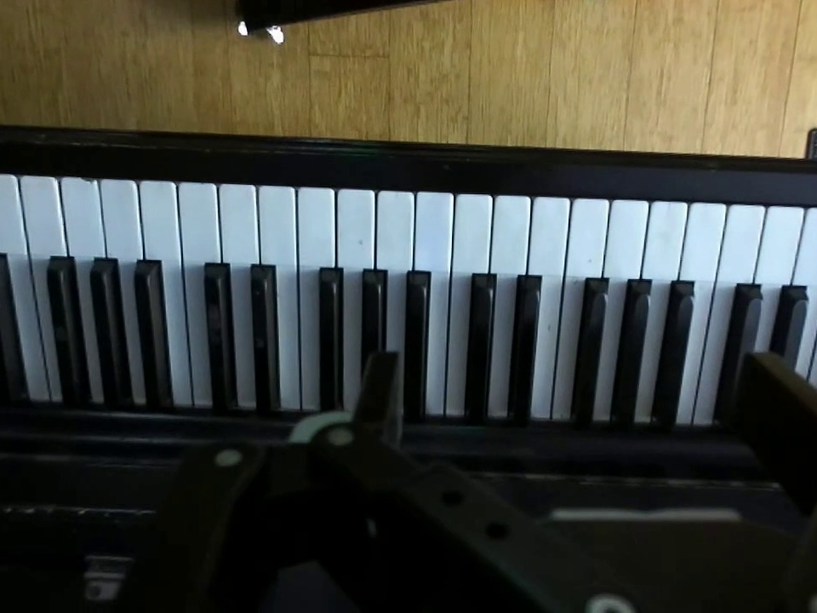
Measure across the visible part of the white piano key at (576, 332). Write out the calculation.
Physical size ≈ 14.4 cm
Endpoints: (567, 419), (591, 199)
Size in the image = √((591 - 567)² + (419 - 199)²) = 221 px
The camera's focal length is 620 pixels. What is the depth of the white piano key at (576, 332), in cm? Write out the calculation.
Depth = focal length · physical size / size in the image = 620 · 14.4 / 221 = 40.4 cm
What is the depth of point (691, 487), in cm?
35.8
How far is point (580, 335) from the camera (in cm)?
39.5
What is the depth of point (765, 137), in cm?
107.7
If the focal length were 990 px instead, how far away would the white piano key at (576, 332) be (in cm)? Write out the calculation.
Depth = focal length · physical size / size in the image = 990 · 14.4 / 221 = 64.5 cm
